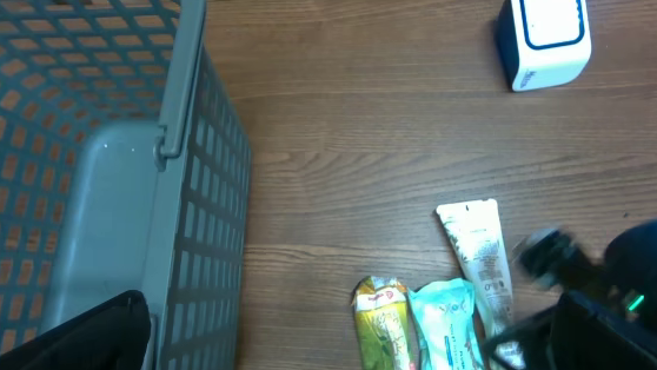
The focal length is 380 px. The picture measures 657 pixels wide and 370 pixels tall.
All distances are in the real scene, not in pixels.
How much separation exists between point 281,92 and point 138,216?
0.250 metres

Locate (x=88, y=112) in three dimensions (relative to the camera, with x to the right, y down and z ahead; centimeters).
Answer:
(-30.1, -9.1, 48.8)

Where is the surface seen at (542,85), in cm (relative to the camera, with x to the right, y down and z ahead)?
(28.7, -13.4, 49.7)

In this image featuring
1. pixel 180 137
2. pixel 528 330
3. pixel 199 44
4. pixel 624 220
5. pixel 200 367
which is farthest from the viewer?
pixel 624 220

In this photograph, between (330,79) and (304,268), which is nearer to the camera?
(304,268)

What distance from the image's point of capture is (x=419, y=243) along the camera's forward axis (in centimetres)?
47.2

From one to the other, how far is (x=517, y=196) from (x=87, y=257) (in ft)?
1.785

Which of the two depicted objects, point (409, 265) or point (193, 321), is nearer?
point (193, 321)

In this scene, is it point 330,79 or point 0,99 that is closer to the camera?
point 0,99

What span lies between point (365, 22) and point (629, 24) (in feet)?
1.232

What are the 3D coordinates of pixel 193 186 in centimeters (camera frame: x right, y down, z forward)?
(-10.1, 0.1, 29.0)

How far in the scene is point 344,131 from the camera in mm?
522

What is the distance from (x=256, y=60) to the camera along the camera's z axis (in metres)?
0.565

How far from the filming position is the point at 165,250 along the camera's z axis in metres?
0.220

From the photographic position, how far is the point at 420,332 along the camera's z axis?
0.421 m

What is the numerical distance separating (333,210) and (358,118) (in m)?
0.132

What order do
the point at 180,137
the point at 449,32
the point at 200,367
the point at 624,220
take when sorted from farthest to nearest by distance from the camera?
the point at 449,32
the point at 624,220
the point at 200,367
the point at 180,137

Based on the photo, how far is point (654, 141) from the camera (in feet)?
1.544

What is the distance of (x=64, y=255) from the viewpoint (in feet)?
1.574

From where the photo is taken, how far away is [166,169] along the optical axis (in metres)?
0.233

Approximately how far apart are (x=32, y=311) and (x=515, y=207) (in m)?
0.578

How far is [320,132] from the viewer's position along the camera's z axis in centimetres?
52.5

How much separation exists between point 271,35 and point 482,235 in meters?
0.411
